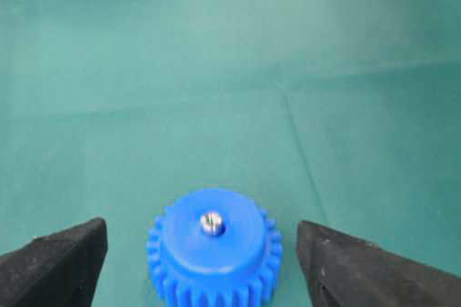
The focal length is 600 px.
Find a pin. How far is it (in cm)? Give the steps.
Position in the image: (214, 224)
Edge pixels: (209, 211), (214, 236)
Size in pixels = sqrt((214 - 209)^2 + (236 - 211)^2) = 25 px
Real size: about 1.5 cm
Depth = focal length * real size / size in pixels = 600 * 1.5 / 25 = 36.0 cm
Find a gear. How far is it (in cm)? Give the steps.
Position in the image: (214, 255)
Edge pixels: (146, 261), (282, 252)
Size in pixels = sqrt((282 - 146)^2 + (261 - 252)^2) = 136 px
Real size: about 7.8 cm
Depth = focal length * real size / size in pixels = 600 * 7.8 / 136 = 34.4 cm
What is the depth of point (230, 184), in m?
0.411
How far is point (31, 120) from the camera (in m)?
0.456
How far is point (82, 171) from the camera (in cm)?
42.2
